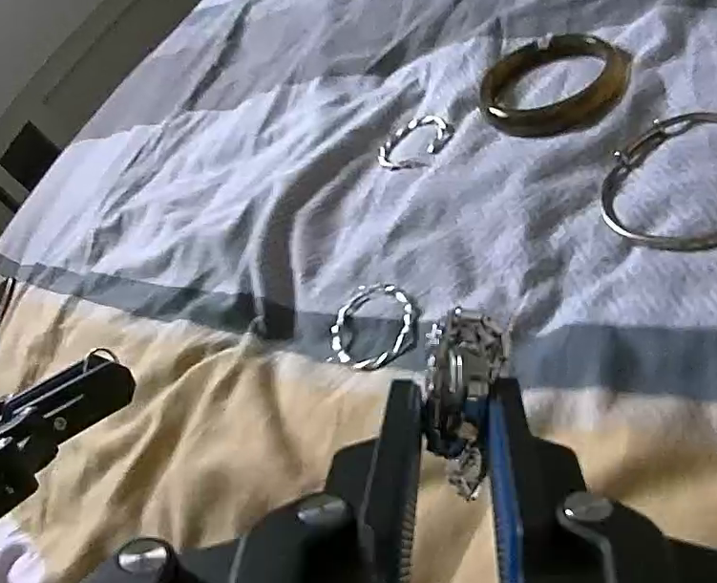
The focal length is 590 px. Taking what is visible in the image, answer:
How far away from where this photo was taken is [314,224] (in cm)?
30.8

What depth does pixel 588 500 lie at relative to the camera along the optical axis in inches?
3.05

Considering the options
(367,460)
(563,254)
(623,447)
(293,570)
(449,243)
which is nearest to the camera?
(293,570)

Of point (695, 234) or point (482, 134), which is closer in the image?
point (695, 234)

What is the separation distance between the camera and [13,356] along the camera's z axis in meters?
0.48

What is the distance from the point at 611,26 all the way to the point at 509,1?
9.2 centimetres

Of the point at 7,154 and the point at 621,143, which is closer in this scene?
the point at 621,143

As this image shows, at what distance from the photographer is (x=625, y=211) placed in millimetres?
203

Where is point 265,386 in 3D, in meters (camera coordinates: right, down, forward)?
(-0.043, 0.043, 0.264)

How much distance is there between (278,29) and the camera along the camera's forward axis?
21.05 inches

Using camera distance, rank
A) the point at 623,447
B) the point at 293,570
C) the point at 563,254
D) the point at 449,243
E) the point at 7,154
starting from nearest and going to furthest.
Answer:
the point at 293,570 → the point at 623,447 → the point at 563,254 → the point at 449,243 → the point at 7,154

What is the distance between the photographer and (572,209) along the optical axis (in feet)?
0.72

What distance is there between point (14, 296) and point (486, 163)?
1.743ft

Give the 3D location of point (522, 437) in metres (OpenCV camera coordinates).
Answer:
(0.028, 0.025, 0.096)

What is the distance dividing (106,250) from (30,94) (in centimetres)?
103.0

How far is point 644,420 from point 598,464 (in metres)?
0.02

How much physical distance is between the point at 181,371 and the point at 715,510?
0.26 meters

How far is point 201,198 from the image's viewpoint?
0.41 m

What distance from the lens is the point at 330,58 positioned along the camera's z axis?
41.9cm

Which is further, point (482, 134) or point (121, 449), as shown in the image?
point (121, 449)

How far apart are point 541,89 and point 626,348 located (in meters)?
0.15

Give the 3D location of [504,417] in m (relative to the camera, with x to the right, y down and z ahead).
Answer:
(0.026, 0.023, 0.102)

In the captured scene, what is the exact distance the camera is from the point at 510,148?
0.25m
